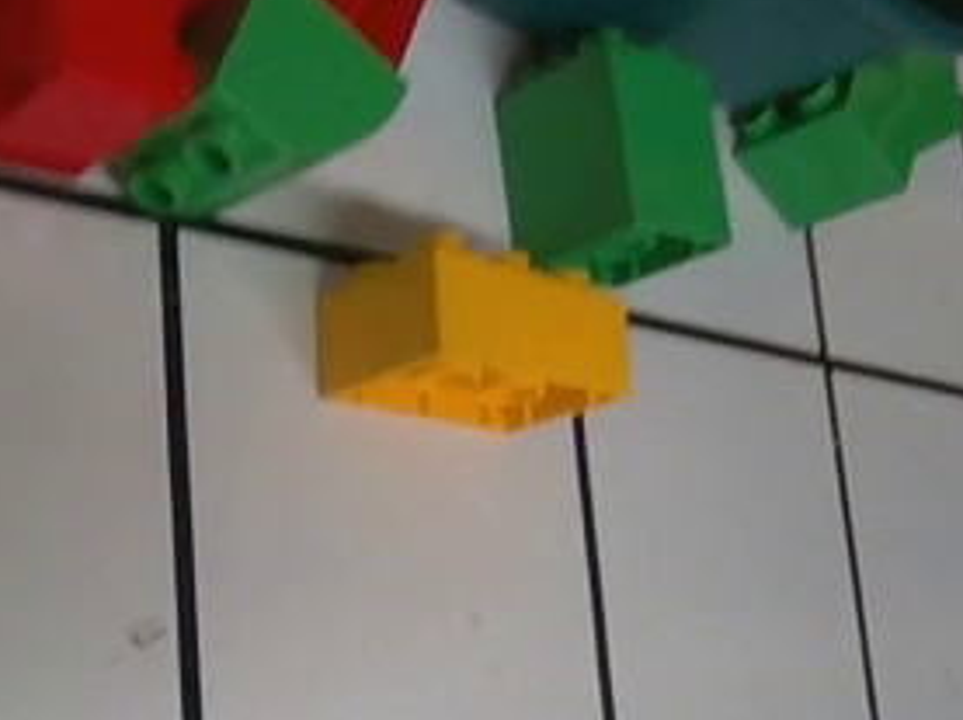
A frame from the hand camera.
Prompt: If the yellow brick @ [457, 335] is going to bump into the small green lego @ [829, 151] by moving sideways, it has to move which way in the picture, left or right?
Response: right

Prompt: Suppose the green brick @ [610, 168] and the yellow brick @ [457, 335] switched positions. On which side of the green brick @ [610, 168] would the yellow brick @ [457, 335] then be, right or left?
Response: right

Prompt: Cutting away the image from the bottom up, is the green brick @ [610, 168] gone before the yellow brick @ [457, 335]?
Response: no

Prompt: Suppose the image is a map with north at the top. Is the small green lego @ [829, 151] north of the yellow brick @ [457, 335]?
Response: yes

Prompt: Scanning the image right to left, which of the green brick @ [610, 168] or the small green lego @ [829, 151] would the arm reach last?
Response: the green brick

